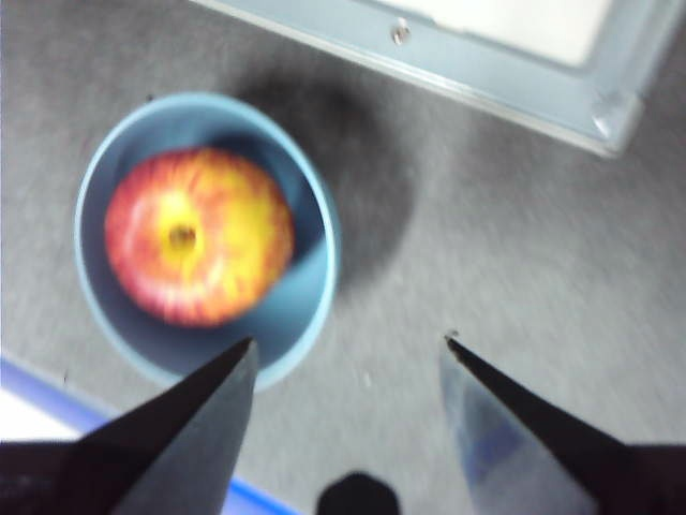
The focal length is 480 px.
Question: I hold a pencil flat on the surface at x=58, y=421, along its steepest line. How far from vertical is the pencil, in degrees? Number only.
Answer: 83

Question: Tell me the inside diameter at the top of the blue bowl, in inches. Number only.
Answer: 4.4

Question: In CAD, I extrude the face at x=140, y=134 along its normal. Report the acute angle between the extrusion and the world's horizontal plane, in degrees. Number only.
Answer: 17

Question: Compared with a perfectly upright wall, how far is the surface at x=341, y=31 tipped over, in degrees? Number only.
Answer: 57

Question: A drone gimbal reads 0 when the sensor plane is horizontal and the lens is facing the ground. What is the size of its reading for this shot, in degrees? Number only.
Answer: 19

